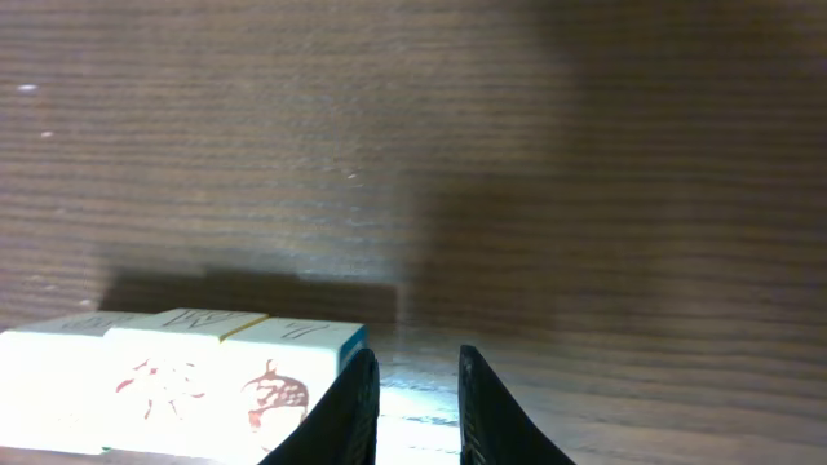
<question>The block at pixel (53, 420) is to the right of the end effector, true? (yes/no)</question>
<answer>no</answer>
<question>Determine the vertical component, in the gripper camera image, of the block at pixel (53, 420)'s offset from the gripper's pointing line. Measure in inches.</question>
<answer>0.5 down</answer>
